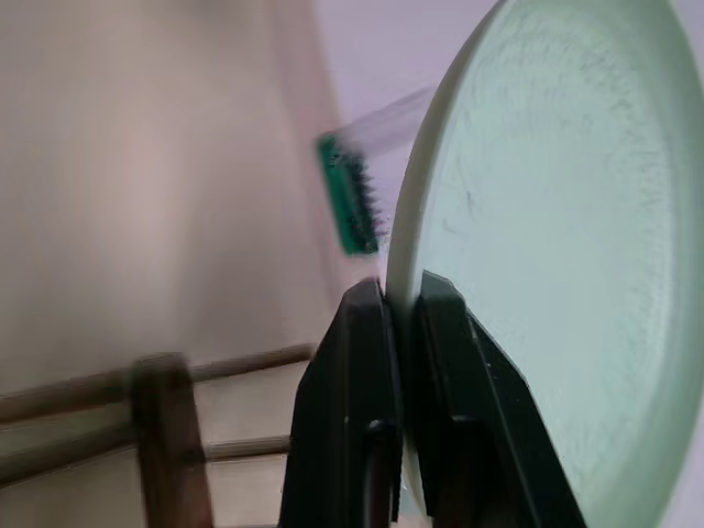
### Let me know the depth of the spot at <307, 395>.
Around 2.6 inches.

### Tell me the distance from the viewpoint to the spot at <464, 165>.
Around 4.5 inches.

### Camera-to-spot at <536, 250> range?
Around 5.4 inches.

